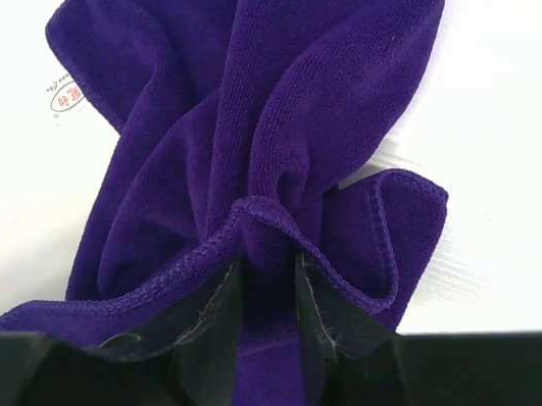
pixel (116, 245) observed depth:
18.6 cm
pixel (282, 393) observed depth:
18.3 cm
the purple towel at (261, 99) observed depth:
15.8 cm
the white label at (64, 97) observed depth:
21.5 cm
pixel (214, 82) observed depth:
18.8 cm
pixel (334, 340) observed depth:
7.2 cm
